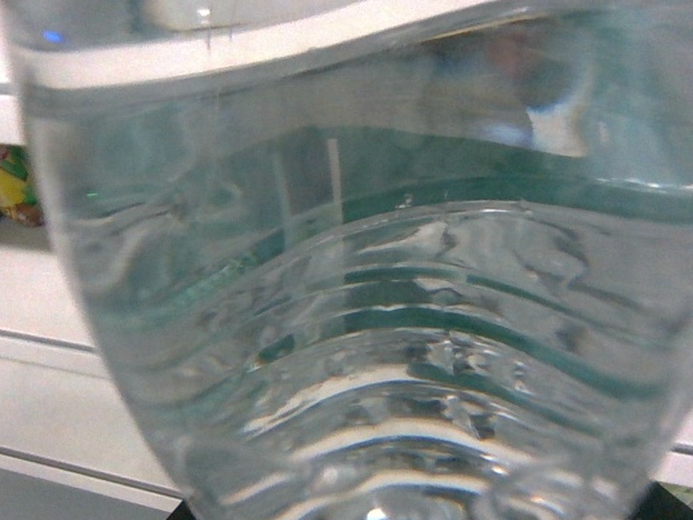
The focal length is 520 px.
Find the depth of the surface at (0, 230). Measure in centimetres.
Looking through the camera, the surface at (0, 230) is about 63.4 cm away.
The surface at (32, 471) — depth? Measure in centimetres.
The distance between the lens and the surface at (32, 471) is 69.0 cm.
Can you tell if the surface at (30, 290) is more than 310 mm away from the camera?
Yes.
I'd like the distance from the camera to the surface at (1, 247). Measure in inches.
The camera sees the surface at (1, 247) at a depth of 24.2 in.
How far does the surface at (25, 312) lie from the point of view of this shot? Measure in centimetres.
The distance from the camera to the surface at (25, 312) is 54.6 cm.
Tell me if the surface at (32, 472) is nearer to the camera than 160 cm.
Yes.
